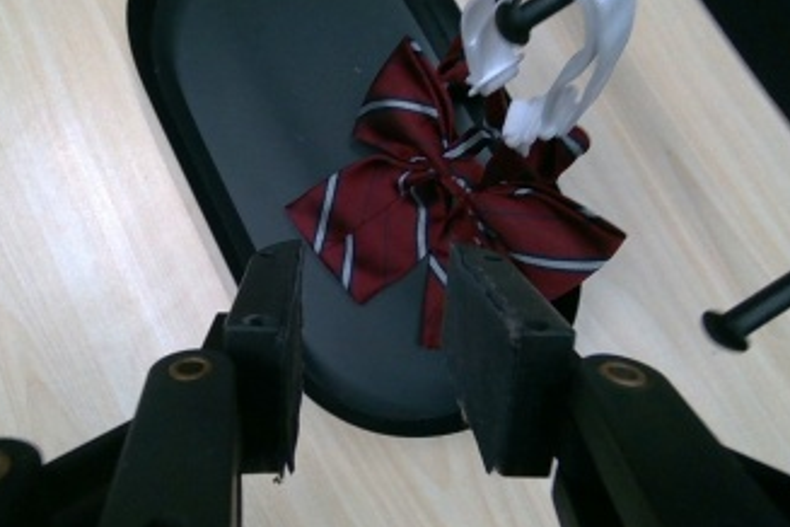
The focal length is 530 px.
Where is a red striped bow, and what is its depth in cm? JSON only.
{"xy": [419, 199], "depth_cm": 26.1}
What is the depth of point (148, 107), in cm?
29.0
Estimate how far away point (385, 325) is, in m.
0.270
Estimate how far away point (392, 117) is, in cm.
24.4
